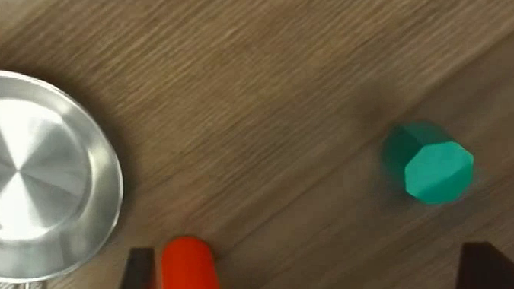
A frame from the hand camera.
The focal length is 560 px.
the green block located at (427, 162) camera range (cm) = 31.2
required jaw opening for the green block located at (427, 162) (cm) = 3.8
the green block located at (427, 162) measured length (cm) = 5.6
